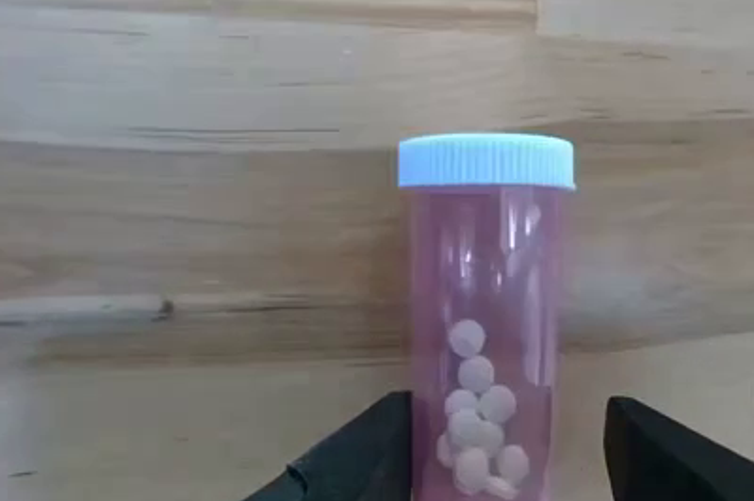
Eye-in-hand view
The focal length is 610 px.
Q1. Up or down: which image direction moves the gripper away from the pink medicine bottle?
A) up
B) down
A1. B

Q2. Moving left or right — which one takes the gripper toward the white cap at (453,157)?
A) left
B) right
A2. A

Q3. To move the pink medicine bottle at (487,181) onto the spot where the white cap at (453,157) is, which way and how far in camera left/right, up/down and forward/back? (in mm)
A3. 5 mm to the left, 4 mm up, 0 mm forward.

